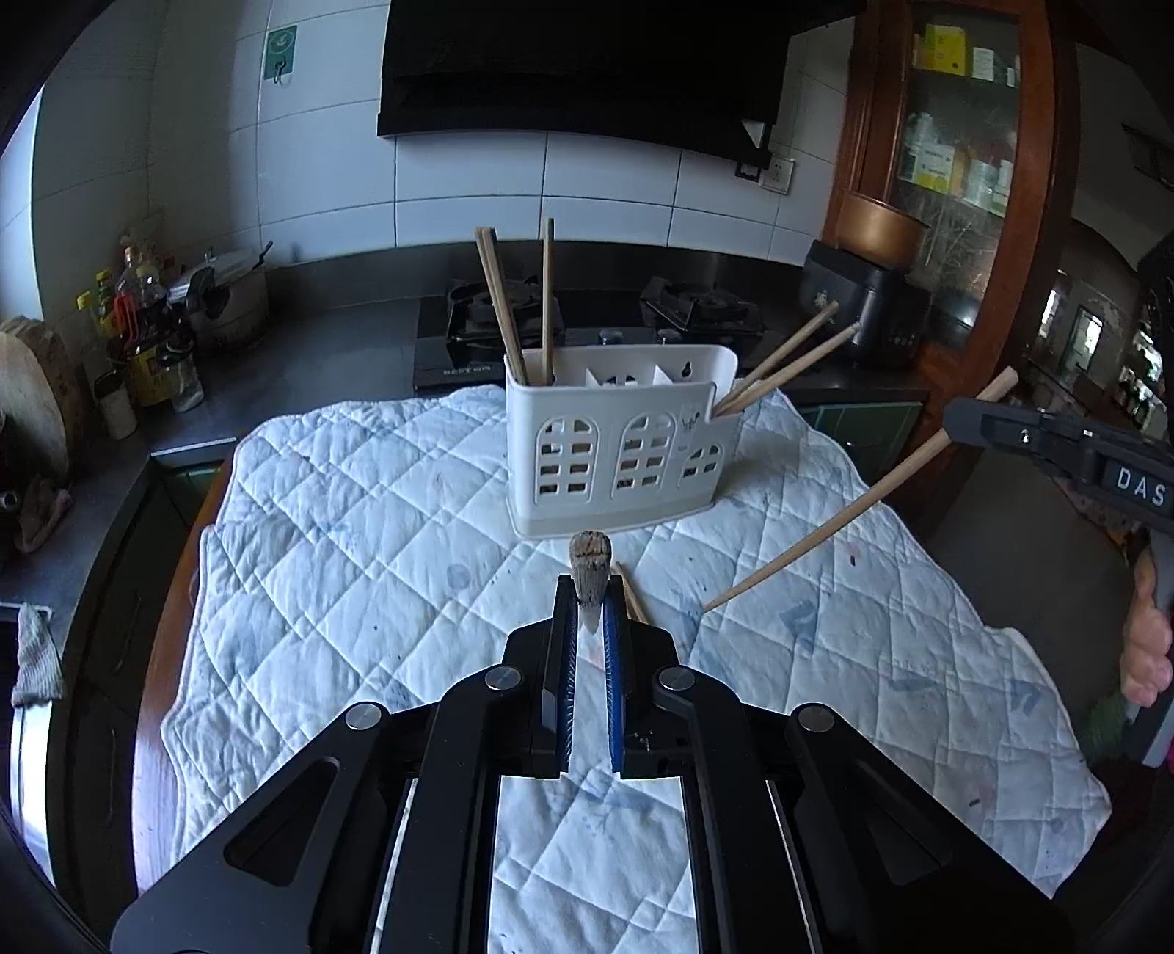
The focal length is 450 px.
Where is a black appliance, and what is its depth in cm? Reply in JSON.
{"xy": [866, 309], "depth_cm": 79.0}
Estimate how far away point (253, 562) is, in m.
0.307
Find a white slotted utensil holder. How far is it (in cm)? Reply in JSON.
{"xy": [621, 448], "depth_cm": 33.5}
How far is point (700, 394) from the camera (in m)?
0.325
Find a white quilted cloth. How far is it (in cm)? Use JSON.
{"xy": [353, 529], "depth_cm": 35.6}
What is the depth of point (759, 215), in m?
1.030
